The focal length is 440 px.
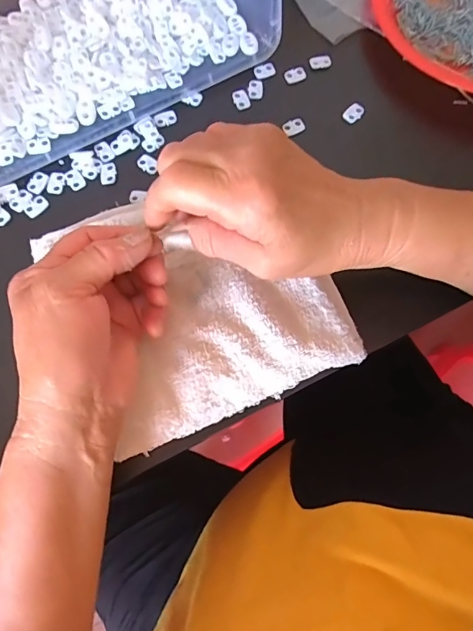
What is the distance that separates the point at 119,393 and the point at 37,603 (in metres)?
0.107

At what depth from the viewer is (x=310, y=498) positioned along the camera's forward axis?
54.3cm

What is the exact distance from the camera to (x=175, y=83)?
0.371m

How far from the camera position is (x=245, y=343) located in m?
0.295

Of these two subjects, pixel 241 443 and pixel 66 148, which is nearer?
pixel 66 148

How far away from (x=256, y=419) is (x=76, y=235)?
0.812m

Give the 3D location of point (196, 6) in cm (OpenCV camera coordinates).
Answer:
(-3.5, -27.4, 38.7)

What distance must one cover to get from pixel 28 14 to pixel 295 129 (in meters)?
0.249

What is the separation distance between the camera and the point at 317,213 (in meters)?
0.227

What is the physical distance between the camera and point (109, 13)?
37.2 cm

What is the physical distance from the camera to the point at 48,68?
1.169ft

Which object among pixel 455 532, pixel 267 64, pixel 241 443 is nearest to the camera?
pixel 455 532

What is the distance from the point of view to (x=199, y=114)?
0.378 metres

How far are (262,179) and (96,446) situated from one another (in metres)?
0.163

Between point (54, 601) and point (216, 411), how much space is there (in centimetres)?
13.2

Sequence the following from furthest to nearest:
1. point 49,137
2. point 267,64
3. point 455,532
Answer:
1. point 267,64
2. point 49,137
3. point 455,532

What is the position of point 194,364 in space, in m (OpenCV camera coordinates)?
(-0.028, 0.033, 0.292)

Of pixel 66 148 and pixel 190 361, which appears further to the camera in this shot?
pixel 66 148

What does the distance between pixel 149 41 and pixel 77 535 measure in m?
0.381

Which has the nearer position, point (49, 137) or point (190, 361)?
point (190, 361)

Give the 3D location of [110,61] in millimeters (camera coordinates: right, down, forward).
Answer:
(-105, -211, 364)

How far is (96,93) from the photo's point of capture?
0.357m

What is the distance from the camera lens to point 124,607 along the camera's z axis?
42.5cm
